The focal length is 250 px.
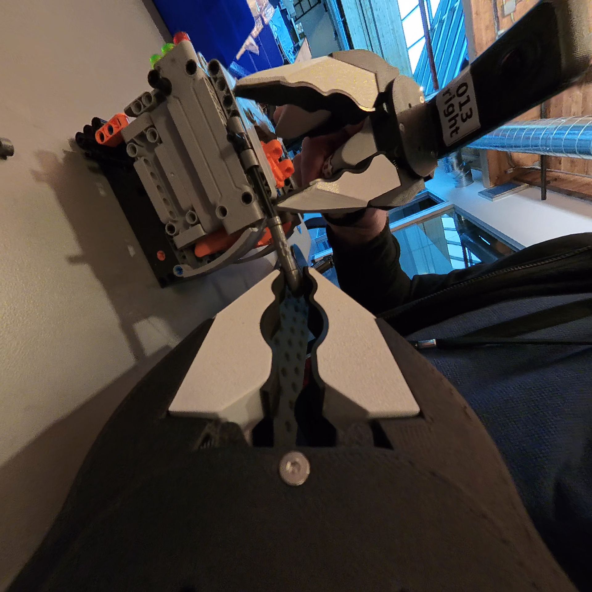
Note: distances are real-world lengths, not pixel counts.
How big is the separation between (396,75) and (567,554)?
31.2 cm

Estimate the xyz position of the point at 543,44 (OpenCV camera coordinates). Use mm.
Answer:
(129, -131, 130)

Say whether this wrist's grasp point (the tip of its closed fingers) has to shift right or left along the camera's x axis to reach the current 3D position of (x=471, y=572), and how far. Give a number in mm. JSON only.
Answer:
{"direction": "right", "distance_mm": 26}

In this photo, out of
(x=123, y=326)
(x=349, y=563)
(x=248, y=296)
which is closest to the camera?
(x=349, y=563)

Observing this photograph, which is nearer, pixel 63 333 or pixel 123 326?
pixel 63 333

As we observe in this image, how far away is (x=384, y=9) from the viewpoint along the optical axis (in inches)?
175.64

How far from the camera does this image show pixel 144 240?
0.544 feet

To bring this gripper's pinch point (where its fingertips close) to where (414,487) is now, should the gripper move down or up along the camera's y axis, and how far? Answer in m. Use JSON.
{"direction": "down", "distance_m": 0.051}

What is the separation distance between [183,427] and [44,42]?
25.3cm

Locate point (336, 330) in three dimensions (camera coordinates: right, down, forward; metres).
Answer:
(0.015, 0.012, 0.089)

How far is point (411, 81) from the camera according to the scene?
0.612 feet

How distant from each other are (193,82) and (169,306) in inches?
5.19

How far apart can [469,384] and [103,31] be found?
43.9 cm

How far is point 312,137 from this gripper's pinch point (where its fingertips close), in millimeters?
127

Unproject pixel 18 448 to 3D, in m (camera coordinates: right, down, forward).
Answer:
(-0.105, 0.058, 0.094)

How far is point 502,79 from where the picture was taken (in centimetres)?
15.0

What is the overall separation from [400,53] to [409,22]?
1.333 feet

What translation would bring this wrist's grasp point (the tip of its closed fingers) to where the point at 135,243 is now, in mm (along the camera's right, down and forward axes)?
(-110, -21, 18)

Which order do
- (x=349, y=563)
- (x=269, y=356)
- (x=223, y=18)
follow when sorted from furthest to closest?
(x=223, y=18), (x=269, y=356), (x=349, y=563)

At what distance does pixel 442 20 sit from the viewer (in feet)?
12.697

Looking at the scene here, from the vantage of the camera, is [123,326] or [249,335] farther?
[123,326]

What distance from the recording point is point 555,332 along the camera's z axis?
0.235 metres

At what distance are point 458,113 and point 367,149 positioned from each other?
0.066m

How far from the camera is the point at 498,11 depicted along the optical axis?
8.884 ft

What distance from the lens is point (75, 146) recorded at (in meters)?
0.153

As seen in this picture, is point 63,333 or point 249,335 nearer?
point 249,335

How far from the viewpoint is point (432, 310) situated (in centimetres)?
33.1
